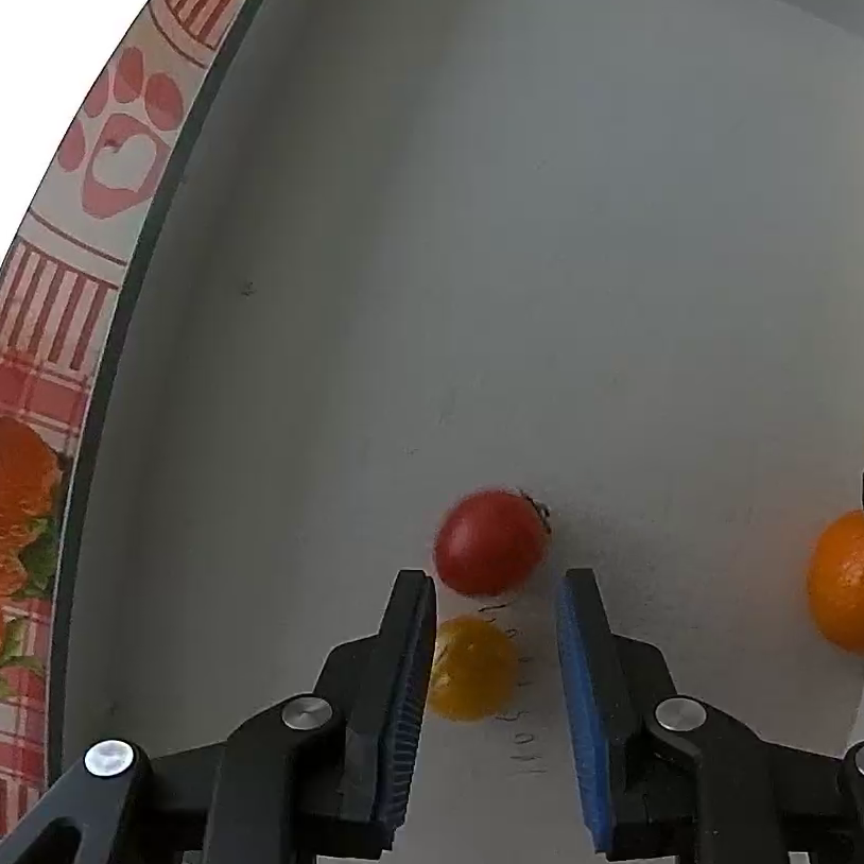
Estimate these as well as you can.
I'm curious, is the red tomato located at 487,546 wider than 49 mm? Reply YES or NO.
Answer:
NO
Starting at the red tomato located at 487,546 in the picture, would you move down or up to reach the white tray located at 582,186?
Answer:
Up
